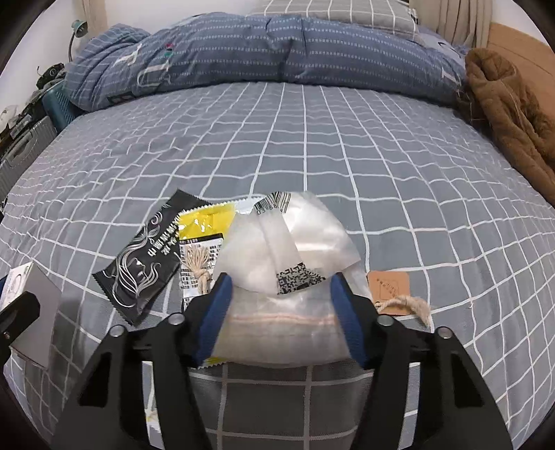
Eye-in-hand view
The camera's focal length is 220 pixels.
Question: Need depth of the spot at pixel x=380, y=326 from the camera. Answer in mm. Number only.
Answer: 69

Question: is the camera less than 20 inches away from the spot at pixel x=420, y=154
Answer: yes

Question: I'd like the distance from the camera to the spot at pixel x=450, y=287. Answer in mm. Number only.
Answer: 130

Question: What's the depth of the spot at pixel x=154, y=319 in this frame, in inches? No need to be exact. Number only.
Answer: 5

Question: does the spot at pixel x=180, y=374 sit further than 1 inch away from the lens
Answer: yes

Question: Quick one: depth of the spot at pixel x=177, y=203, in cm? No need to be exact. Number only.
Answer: 18

